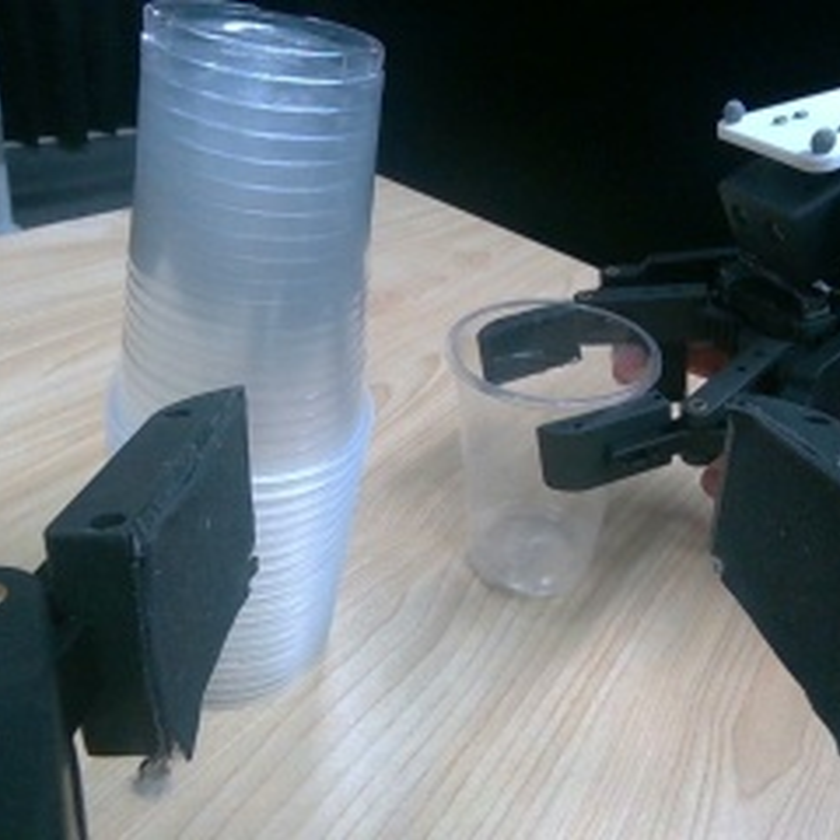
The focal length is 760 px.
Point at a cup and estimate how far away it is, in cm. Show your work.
Pixel: (533, 348)
Endpoints: (476, 569), (572, 302)
Size in the image = √((572 - 476)² + (569 - 302)²) = 284 px
Actual size ≈ 10.7 cm
Distance from the camera = focal length · actual size / size in the image = 760 · 10.7 / 284 = 28.6 cm
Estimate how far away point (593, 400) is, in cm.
22.9
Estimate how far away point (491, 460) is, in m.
0.26
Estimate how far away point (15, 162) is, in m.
2.05
